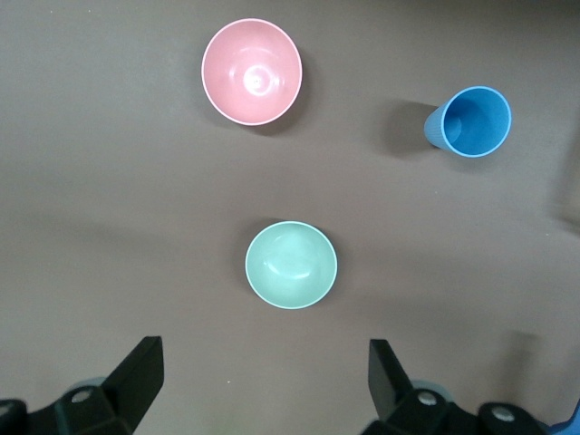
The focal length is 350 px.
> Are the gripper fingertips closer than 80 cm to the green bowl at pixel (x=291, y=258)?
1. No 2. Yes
2. Yes
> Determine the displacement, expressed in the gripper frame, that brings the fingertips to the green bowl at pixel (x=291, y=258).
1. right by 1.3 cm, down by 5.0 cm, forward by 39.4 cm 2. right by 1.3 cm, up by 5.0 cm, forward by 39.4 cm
1. right by 1.3 cm, down by 5.0 cm, forward by 39.4 cm
